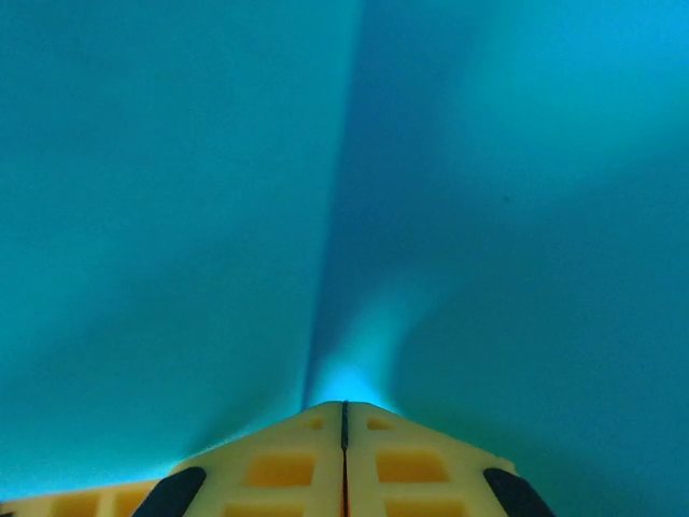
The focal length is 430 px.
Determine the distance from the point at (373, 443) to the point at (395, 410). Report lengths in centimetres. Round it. approx 2 centimetres
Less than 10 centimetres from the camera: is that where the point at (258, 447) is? Yes
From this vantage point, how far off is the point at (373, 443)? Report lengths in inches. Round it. It's about 3 inches away.
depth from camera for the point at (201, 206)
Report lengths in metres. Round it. About 0.08 metres.
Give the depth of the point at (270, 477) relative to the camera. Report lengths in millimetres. The camera is 71 millimetres from the point at (270, 477).
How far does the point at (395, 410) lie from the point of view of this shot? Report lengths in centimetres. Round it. I'd say 9 centimetres.
